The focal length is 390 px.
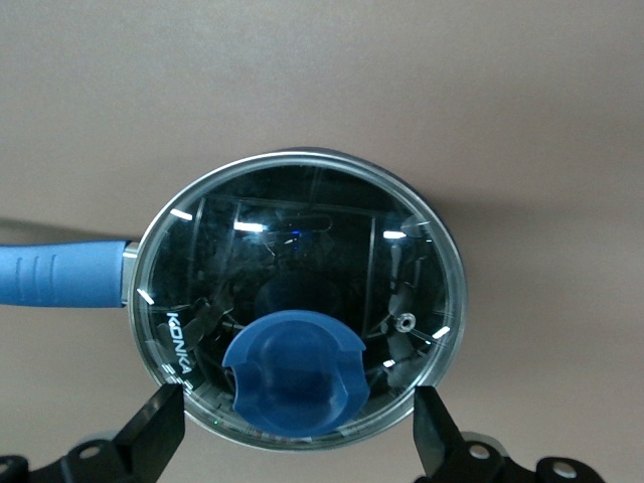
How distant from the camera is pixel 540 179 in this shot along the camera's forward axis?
0.870ft

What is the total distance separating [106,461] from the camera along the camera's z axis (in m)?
0.099

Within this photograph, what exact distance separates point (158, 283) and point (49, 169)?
0.137 metres

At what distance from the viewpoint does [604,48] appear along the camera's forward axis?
0.240 metres

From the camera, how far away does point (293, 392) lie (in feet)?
0.533

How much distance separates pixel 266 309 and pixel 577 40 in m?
0.247

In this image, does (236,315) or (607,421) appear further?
(607,421)

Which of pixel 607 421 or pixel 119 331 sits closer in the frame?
pixel 119 331

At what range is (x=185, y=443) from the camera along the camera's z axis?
0.335m

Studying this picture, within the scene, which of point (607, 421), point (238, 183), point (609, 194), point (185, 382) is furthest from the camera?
point (607, 421)

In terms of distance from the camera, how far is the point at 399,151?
0.847ft

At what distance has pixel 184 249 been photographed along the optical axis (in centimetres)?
19.1

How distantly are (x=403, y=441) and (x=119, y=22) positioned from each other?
0.374 metres

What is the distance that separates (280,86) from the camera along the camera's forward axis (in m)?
0.244

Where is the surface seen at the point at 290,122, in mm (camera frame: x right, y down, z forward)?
(-22, -80, 251)

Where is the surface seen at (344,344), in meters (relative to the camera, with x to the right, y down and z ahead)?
(0.008, 0.040, 0.160)

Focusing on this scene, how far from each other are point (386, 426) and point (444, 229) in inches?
4.27

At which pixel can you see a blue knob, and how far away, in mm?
(295, 373), 163 mm

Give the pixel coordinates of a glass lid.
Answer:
(303, 251)
